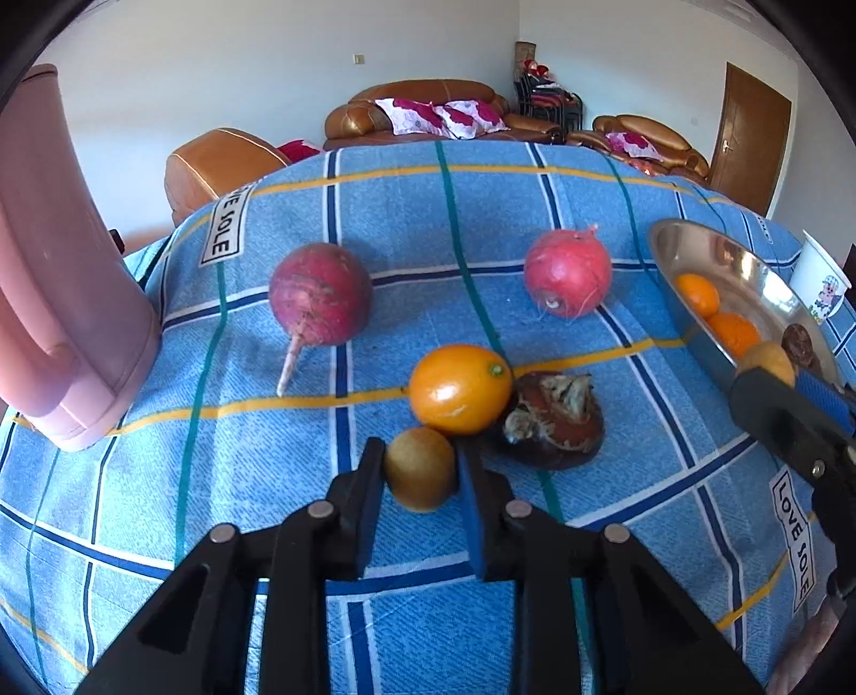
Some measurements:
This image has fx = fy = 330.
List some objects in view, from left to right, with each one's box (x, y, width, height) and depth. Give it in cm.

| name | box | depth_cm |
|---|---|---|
| brown leather sofa | [164, 128, 127, 99] | 75.0 |
| pink radish | [269, 243, 103, 154] | 13.6 |
| floral pillow | [277, 139, 46, 25] | 141.7 |
| brown leather sofa | [324, 79, 237, 71] | 175.3 |
| floral pillow | [374, 98, 78, 40] | 171.8 |
| floral pillow | [434, 105, 52, 35] | 189.5 |
| floral pillow | [445, 100, 66, 33] | 211.4 |
| brown water chestnut | [502, 372, 103, 98] | 10.8 |
| pink radish | [524, 225, 88, 94] | 14.6 |
| floral pillow | [605, 132, 59, 29] | 205.4 |

